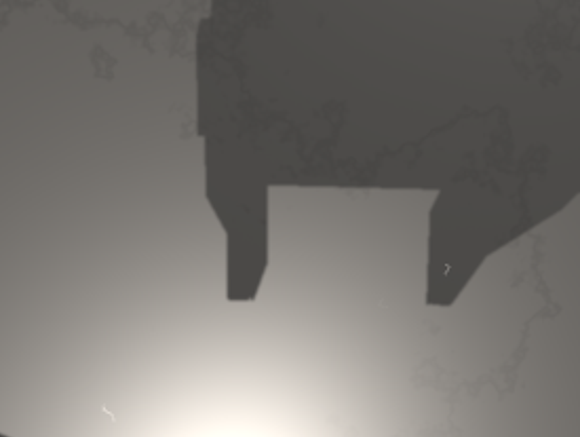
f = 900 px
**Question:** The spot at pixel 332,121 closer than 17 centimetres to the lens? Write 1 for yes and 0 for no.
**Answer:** 0

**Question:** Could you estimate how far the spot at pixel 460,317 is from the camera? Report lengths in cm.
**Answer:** It's about 23 centimetres away.

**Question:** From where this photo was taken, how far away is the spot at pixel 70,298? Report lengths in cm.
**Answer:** Roughly 24 centimetres from the viewpoint.

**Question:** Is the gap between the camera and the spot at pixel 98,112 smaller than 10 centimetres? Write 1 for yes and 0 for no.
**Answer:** 0

